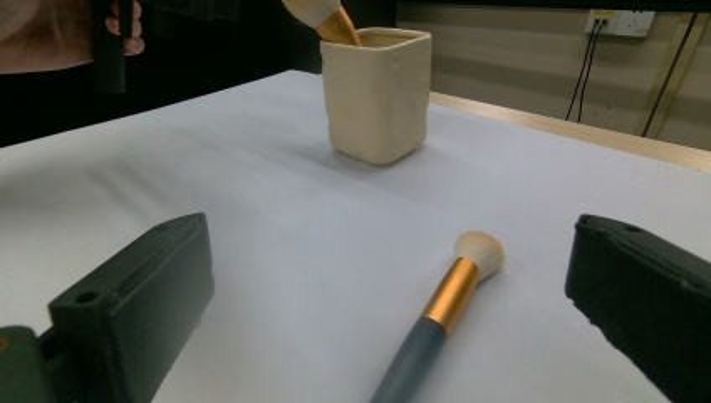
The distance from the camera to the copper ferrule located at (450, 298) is 0.19 m.
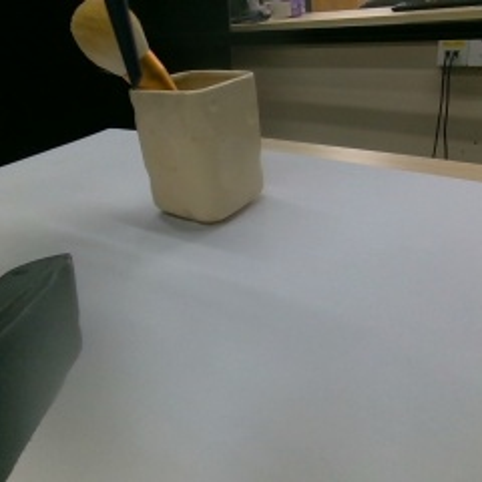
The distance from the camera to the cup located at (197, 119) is 0.31 m.
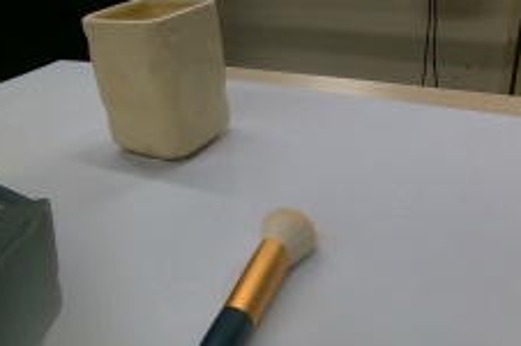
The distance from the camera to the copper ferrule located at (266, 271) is 0.24 m.
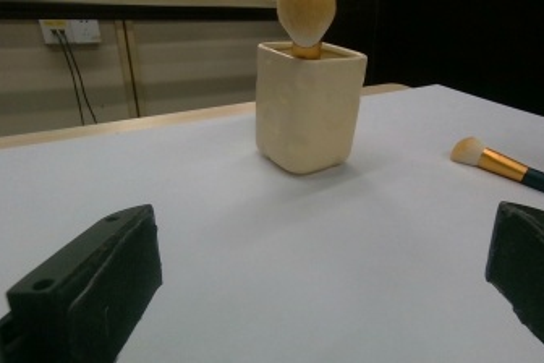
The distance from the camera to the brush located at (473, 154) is 0.38 m.
